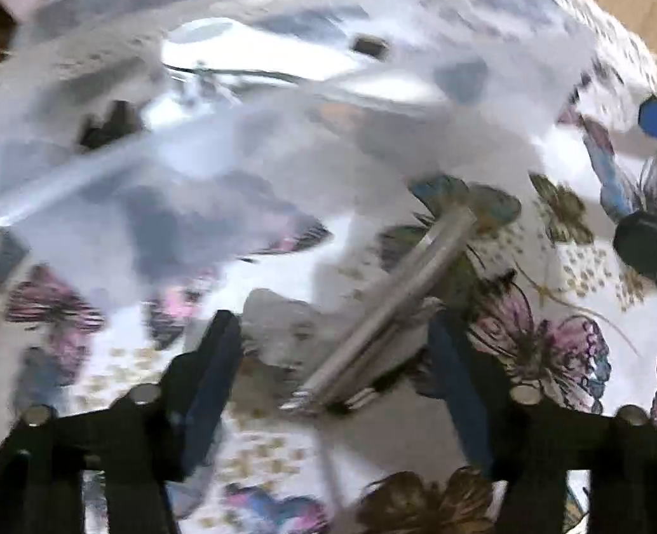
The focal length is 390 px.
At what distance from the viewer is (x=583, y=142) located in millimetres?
200

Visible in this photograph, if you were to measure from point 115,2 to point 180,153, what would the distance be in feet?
0.532

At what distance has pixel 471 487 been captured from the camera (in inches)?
4.49

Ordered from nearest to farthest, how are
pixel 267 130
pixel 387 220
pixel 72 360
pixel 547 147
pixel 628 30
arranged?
pixel 267 130
pixel 72 360
pixel 387 220
pixel 547 147
pixel 628 30

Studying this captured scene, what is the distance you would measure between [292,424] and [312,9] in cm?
27.4

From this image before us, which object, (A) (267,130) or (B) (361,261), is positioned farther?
(B) (361,261)

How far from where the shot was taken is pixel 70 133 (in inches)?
6.80

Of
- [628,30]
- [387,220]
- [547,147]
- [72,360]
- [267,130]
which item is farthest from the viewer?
[628,30]

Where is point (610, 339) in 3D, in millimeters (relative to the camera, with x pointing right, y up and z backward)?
(126, -37, -140)

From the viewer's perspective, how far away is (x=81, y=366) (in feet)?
0.397

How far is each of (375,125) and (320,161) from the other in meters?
0.021

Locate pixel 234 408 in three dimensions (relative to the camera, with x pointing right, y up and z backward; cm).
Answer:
(-3.1, -4.8, -12.3)

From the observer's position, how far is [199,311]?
0.448ft

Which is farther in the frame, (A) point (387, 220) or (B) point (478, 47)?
(A) point (387, 220)

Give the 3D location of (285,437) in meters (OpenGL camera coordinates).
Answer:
(-0.014, -0.057, -0.120)

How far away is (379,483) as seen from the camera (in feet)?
0.376

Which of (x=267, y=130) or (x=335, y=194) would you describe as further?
(x=335, y=194)

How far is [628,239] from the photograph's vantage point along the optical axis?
0.285ft

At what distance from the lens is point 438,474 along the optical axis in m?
0.116

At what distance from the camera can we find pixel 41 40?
14.4cm

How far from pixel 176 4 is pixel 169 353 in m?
0.209

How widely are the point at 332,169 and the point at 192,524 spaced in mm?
131

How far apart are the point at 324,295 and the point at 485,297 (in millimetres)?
65
